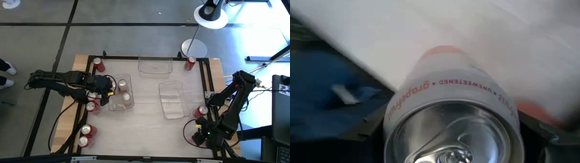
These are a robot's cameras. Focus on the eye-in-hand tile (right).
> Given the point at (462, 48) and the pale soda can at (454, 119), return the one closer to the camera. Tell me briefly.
The nearer one is the pale soda can at (454, 119).
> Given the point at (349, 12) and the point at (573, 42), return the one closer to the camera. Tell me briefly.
The nearer one is the point at (573, 42).
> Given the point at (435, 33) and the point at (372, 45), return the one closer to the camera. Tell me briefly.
The nearer one is the point at (435, 33).
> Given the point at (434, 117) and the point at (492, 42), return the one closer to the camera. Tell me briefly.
The nearer one is the point at (434, 117).
